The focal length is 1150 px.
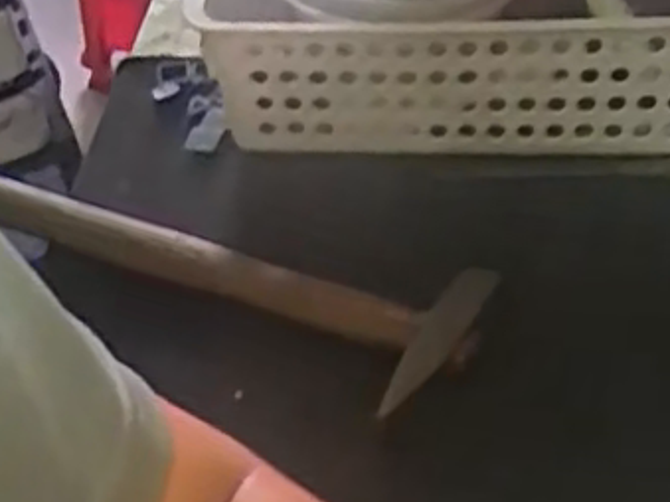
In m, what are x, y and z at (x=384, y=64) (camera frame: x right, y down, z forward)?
(0.023, -0.087, 0.542)

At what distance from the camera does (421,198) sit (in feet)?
1.932

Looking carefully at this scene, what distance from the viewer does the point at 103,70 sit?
5.626ft

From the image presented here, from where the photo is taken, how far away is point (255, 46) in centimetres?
53.3

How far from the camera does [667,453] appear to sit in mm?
460

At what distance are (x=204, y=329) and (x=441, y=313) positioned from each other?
4.09 inches

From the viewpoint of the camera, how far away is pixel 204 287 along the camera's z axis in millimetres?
521

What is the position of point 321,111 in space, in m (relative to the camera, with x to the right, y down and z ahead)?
(-0.006, -0.068, 0.569)

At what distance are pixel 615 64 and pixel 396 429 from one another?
20.5 centimetres

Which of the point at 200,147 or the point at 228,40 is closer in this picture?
the point at 228,40

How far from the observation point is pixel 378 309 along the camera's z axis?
0.499m

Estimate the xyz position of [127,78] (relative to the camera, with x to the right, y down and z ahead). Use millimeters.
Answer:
(-110, -92, 625)

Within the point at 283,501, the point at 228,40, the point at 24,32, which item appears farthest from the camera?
the point at 24,32

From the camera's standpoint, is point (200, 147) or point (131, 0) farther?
point (131, 0)

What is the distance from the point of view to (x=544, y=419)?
1.567ft

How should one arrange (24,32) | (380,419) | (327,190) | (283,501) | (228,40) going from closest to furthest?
(283,501)
(380,419)
(228,40)
(327,190)
(24,32)

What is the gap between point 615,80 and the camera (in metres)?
0.544

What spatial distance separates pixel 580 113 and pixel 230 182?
18.3 centimetres

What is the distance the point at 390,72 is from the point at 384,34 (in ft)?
0.075

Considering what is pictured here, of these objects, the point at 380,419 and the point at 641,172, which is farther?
the point at 641,172

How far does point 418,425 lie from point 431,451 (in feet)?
0.047

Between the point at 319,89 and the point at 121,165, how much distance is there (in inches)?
4.79

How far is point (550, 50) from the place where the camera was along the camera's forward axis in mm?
535
